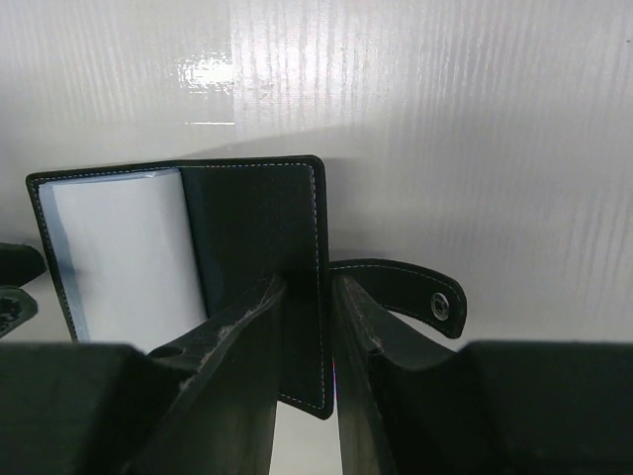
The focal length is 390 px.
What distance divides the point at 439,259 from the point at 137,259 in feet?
0.447

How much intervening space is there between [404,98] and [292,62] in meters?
0.048

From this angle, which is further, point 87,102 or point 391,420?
point 87,102

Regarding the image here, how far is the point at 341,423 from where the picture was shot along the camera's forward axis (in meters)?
0.115

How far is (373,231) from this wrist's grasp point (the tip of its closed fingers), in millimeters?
43

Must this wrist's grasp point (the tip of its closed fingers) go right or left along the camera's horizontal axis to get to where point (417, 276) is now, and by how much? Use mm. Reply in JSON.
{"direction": "right", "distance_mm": 44}

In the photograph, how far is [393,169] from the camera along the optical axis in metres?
0.166

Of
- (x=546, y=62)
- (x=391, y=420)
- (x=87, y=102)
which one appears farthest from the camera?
(x=87, y=102)

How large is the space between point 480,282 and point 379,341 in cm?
11.2

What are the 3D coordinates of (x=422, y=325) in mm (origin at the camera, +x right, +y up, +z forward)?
(48, -41, 174)

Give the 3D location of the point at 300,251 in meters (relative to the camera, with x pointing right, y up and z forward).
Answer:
(-0.006, -0.007, 0.145)

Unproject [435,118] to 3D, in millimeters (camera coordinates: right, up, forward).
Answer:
(49, 47, 158)

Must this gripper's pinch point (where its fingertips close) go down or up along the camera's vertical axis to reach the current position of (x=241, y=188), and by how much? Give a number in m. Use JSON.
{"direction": "up", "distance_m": 0.036}

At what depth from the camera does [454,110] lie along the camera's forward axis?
0.156 meters

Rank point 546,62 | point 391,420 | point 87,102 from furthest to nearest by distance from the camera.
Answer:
point 87,102 > point 546,62 > point 391,420

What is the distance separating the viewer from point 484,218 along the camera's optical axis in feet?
0.547

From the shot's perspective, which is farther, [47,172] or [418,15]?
[47,172]

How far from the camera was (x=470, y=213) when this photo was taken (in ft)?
0.548

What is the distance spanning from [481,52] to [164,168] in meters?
0.139

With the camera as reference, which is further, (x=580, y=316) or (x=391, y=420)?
(x=580, y=316)

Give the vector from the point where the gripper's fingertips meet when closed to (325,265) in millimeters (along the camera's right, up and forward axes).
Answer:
(6, 7, -5)

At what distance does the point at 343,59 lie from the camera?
15.5cm

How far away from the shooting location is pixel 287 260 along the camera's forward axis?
0.489 feet

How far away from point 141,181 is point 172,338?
0.248 ft

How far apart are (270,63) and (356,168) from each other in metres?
0.056

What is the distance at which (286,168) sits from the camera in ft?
0.460

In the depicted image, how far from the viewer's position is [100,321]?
0.626ft
